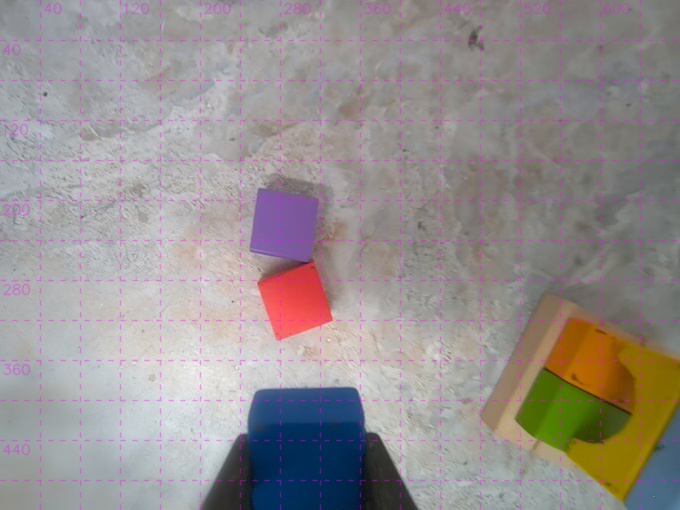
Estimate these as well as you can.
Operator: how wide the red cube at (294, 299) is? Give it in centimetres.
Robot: 3.0 cm
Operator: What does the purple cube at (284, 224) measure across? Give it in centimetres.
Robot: 3.1 cm
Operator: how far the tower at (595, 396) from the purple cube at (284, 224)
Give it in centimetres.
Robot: 16.9 cm
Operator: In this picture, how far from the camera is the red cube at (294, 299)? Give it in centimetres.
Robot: 16.4 cm
